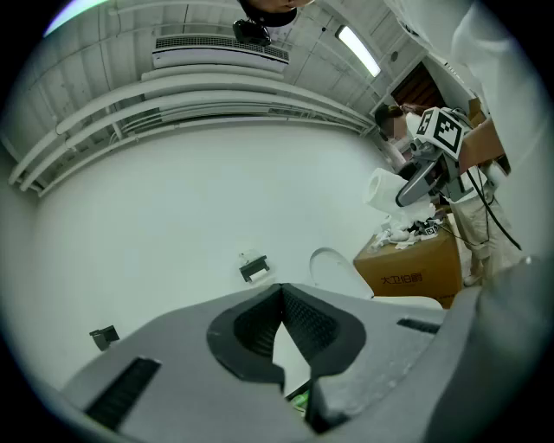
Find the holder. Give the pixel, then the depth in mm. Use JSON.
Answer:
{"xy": [254, 268], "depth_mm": 799}

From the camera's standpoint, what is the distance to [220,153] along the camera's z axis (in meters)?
1.049

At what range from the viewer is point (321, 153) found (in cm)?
156.7

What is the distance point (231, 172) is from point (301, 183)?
0.645 m

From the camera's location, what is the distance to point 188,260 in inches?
27.38

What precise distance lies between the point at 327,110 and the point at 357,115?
1.032 m

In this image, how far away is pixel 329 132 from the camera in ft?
6.380

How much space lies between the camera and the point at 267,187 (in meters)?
1.068

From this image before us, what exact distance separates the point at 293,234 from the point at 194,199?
2.543 ft

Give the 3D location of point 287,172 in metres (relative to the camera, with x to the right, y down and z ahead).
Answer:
(0.090, -0.451, 1.217)

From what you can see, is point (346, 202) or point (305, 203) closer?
point (305, 203)

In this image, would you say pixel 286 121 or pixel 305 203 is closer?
pixel 305 203

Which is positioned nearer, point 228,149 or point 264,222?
point 264,222

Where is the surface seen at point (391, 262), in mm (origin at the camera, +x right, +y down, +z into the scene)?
(924, 355, 843)

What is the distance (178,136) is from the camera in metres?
0.979

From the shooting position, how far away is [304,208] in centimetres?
111.9

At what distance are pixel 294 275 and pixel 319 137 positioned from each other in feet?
6.359

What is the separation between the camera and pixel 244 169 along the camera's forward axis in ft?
3.502
